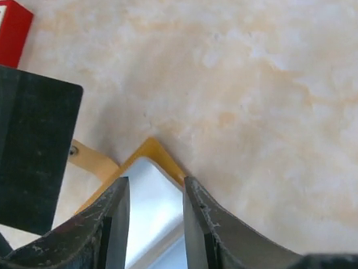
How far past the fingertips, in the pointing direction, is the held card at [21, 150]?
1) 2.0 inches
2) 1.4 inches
2
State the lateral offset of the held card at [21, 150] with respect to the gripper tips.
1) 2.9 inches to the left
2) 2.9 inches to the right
1
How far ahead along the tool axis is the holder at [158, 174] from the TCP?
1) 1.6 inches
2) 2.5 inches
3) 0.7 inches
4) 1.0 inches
2
